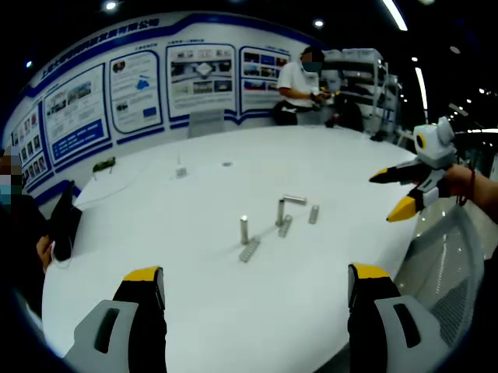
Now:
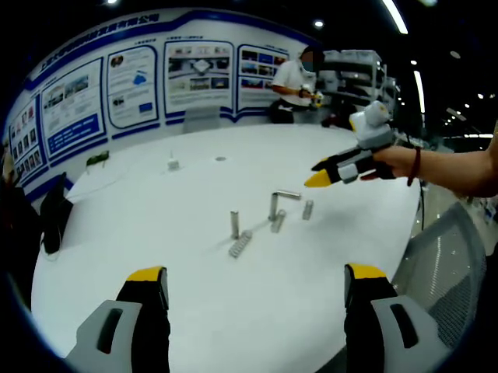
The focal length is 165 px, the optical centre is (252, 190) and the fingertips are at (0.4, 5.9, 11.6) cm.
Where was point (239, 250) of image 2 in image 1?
[249, 255]
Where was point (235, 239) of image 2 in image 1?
[245, 245]
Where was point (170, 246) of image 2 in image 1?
[179, 252]
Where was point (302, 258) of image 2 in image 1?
[308, 261]
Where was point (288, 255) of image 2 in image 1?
[295, 258]
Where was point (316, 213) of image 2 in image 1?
[322, 216]
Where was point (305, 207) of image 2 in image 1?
[311, 211]
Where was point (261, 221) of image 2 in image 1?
[268, 227]
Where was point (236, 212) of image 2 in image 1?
[245, 220]
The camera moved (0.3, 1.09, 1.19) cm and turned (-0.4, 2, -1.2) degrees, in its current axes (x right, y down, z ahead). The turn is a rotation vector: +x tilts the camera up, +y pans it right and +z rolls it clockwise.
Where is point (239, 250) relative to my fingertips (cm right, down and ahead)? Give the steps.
Match in image 1: (249, 255)
Lens distortion: small
Without the rotation = (249, 255) rotated by (0.4, -2, 1.2) degrees = (242, 254)
Shift in y = 254 - 250 = 4 px, too small to triangulate
Depth: about 24.8 cm
Right of the camera: about -2.1 cm
Down from the camera: about 9.4 cm
Offset = (right, down, depth) - fingertips = (-2.1, 9.4, 24.8) - (0.4, 5.9, 11.6) = (-2.5, 3.5, 13.2) cm
If I closed now, would that point be between the fingertips? no
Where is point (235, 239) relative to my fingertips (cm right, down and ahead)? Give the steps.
Match in image 1: (245, 245)
Lens distortion: small
Without the rotation = (245, 245) rotated by (0.4, -2, 1.2) degrees = (238, 244)
Shift in y = 244 - 239 = 5 px, too small to triangulate
Depth: about 27.2 cm
Right of the camera: about -3.0 cm
Down from the camera: about 8.4 cm
Offset = (right, down, depth) - fingertips = (-3.0, 8.4, 27.2) - (0.4, 5.9, 11.6) = (-3.4, 2.5, 15.6) cm
If I closed now, would that point be between the fingertips? no
